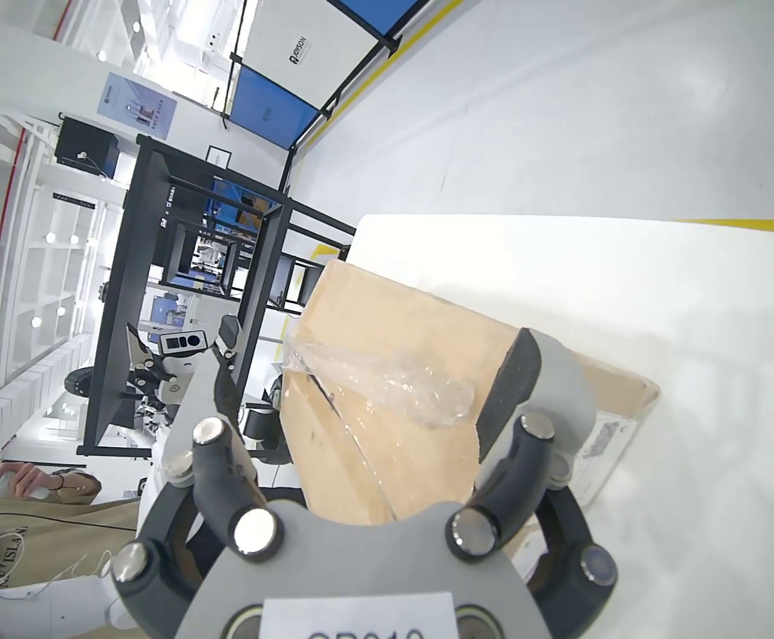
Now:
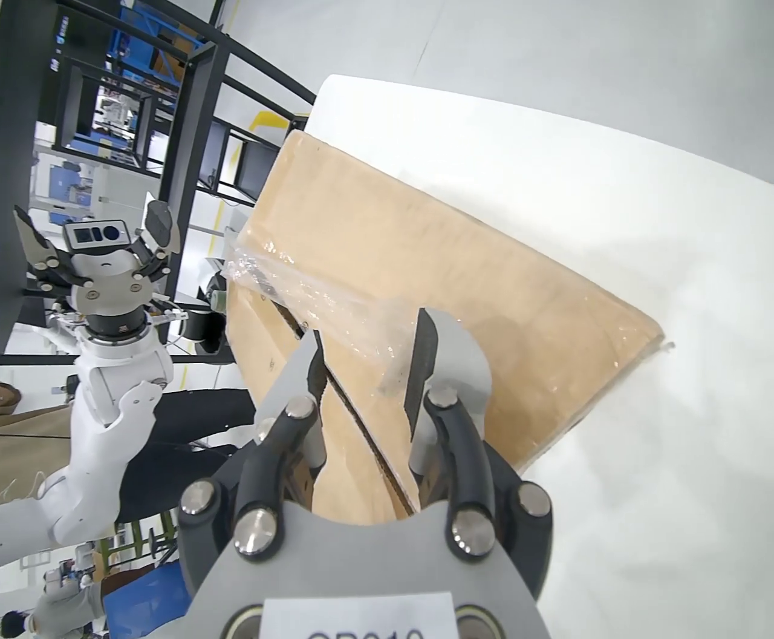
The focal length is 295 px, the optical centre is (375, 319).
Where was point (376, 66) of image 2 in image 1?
[407, 198]
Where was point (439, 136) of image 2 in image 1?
[447, 244]
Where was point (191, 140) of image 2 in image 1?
[264, 271]
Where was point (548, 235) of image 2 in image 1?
[544, 306]
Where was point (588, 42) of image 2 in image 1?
[580, 146]
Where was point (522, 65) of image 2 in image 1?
[527, 176]
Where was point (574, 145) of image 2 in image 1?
[549, 233]
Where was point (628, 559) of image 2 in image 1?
[694, 633]
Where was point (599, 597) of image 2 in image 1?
out of view
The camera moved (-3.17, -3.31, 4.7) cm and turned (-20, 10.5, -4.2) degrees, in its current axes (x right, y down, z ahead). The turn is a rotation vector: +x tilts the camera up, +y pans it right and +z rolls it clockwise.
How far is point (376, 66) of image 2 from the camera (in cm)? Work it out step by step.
Same point in image 1: (407, 198)
Lens distortion: too large to triangulate
Estimated depth ≈ 130.1 cm
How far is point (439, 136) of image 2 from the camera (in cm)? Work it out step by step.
Same point in image 1: (447, 244)
Lens distortion: too large to triangulate
Estimated depth ≈ 34.5 cm
